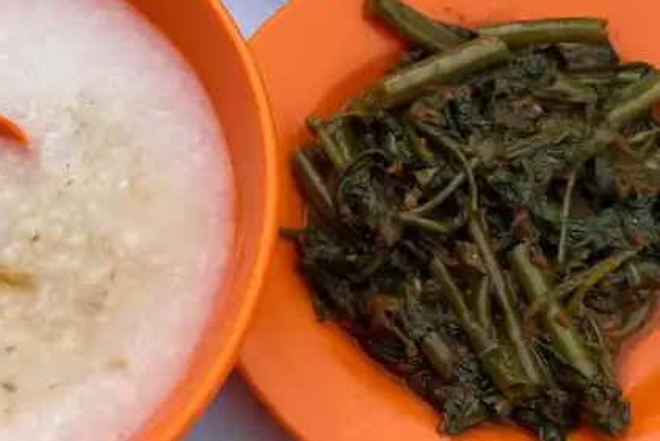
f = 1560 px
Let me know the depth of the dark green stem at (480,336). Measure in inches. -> 17.3 inches
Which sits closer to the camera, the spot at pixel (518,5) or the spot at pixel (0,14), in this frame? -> the spot at pixel (0,14)
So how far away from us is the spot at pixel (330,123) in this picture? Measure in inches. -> 18.5 inches
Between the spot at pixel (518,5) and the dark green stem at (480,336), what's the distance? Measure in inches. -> 4.4 inches
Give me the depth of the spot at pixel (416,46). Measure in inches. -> 19.1 inches
